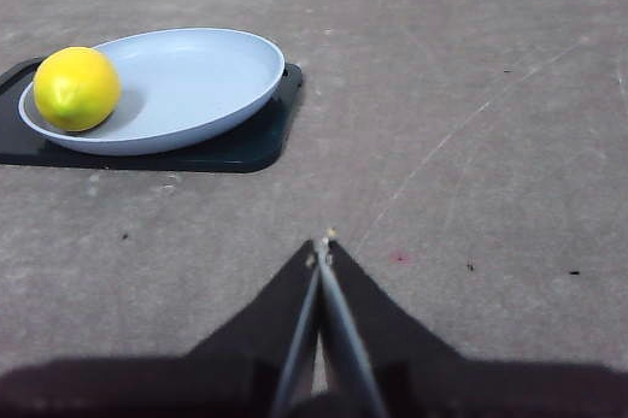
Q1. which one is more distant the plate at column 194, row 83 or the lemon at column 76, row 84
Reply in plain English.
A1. Of the plate at column 194, row 83 and the lemon at column 76, row 84, the one farther from the camera is the plate.

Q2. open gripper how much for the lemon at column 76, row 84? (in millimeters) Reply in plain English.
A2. The lemon at column 76, row 84 measures 58 millimeters across.

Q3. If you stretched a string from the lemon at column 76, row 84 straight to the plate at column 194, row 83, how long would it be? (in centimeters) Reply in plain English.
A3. The 3D distance between the lemon at column 76, row 84 and the plate at column 194, row 83 comes to 10.5 centimeters.

